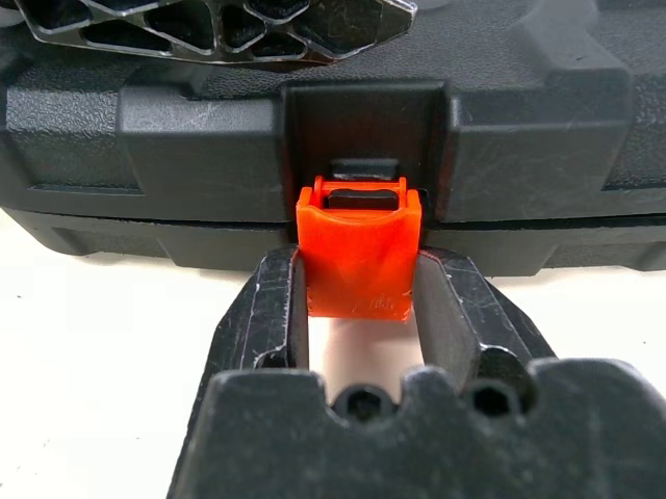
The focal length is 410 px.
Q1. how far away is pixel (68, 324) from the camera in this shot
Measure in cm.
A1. approximately 12.3 centimetres

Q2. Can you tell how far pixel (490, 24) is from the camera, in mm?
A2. approximately 106 millimetres

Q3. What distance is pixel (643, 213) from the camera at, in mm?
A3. approximately 97 millimetres

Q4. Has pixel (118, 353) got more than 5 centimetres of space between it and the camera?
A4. yep

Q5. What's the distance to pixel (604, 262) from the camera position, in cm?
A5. approximately 12.2 centimetres

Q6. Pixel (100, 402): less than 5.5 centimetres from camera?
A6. nope

